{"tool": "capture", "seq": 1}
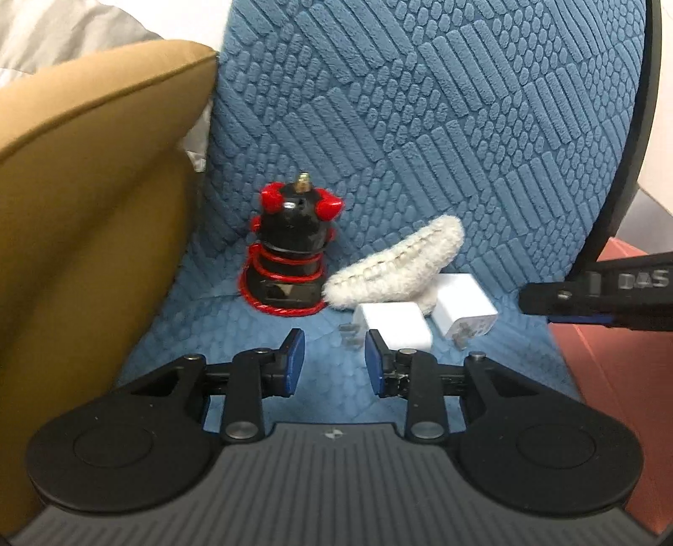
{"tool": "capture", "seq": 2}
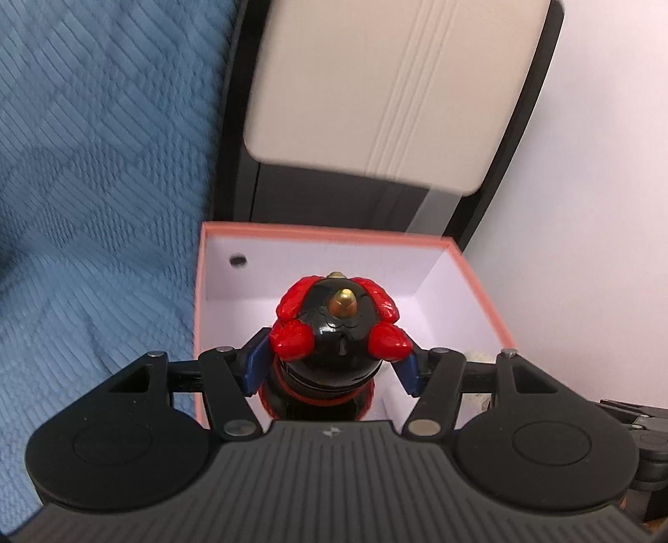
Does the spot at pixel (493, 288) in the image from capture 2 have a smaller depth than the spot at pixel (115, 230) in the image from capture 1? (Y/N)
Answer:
N
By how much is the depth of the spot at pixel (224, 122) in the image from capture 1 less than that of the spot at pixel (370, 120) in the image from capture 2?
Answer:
9.1 cm
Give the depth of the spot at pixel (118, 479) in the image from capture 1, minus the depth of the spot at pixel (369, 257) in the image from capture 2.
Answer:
-31.3 cm
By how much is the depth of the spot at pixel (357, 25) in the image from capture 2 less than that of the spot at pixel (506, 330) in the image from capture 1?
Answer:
5.0 cm
